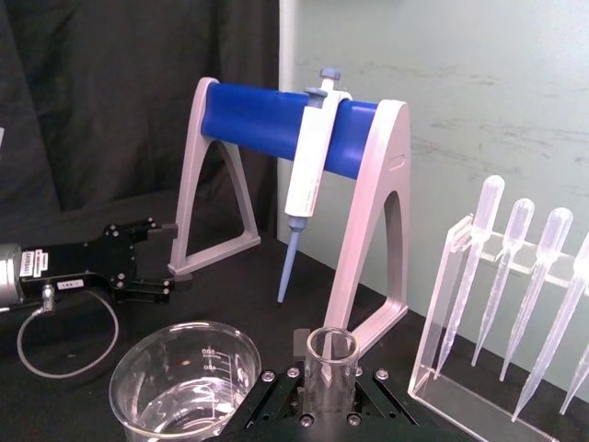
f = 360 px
Let me know the depth of the spot at pixel (459, 359). Report lengths in centimetres. Roughly is fine. Answer in a sentence. Answer: Seen from the camera, the spot at pixel (459, 359) lies at a depth of 41 centimeters.
distance from the spot at pixel (459, 359) to the spot at pixel (225, 369)? Report lengths in centimetres. Roughly is fine. Answer in a sentence. Answer: A straight line from the spot at pixel (459, 359) to the spot at pixel (225, 369) would be 28 centimeters long.
Distance from camera to the spot at pixel (53, 43): does it exceed 110 centimeters? Answer: no
Please tell me the depth of the spot at pixel (465, 53) as seen from the camera. Report lengths in centimetres. Roughly is fine. Answer in a sentence. Answer: The spot at pixel (465, 53) has a depth from the camera of 63 centimeters.
What's the distance to the spot at pixel (558, 65) from the camera position? Report lengths in centimetres. Roughly is fine. Answer in a sentence. Answer: The spot at pixel (558, 65) has a depth from the camera of 54 centimeters.
What is the depth value of the spot at pixel (225, 369)? Report lengths in centimetres. Roughly is fine. Answer in a sentence. Answer: The camera sees the spot at pixel (225, 369) at a depth of 29 centimeters.
Depth of the spot at pixel (244, 104) from the viewer? Report lengths in centimetres. Roughly is fine. Answer in a sentence. Answer: The image puts the spot at pixel (244, 104) at a depth of 44 centimeters.
